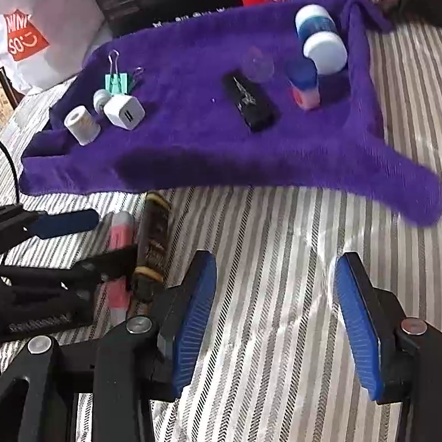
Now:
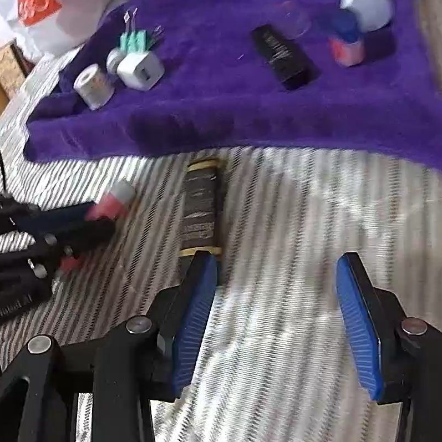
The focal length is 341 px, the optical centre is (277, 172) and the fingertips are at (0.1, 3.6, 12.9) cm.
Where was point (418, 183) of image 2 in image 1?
[362, 215]
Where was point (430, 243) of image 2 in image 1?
[372, 265]
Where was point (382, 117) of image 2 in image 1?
[333, 160]
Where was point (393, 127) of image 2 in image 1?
[342, 168]
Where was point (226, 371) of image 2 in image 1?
[205, 374]
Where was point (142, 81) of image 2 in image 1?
[126, 122]
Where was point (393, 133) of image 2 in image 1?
[342, 173]
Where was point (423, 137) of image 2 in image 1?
[368, 175]
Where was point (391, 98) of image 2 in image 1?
[341, 143]
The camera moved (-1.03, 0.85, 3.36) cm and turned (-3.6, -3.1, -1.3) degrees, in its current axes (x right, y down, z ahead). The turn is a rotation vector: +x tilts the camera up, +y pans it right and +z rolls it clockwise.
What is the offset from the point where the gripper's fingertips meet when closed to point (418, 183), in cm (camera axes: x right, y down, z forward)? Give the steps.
Match in image 1: (362, 215)
Lens distortion: too large to triangulate
Depth ~ 16.6 cm
Right of the camera ~ 7.3 cm
Down from the camera ~ 0.6 cm
Offset = (right, down, depth) - fingertips = (7.3, 0.6, 16.6) - (0.1, 3.6, 12.9) = (7.2, -3.0, 3.7) cm
If I closed now, would that point be between the fingertips? no
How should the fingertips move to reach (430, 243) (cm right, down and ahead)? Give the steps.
Match in image 1: (372, 265)
Lens distortion: too large to triangulate
Depth ~ 14.8 cm
Right of the camera ~ 7.3 cm
Down from the camera ~ 3.4 cm
Offset = (right, down, depth) - fingertips = (7.3, 3.4, 14.8) - (0.1, 3.6, 12.9) = (7.2, -0.2, 1.9) cm
If I closed now, would that point be between the fingertips? no
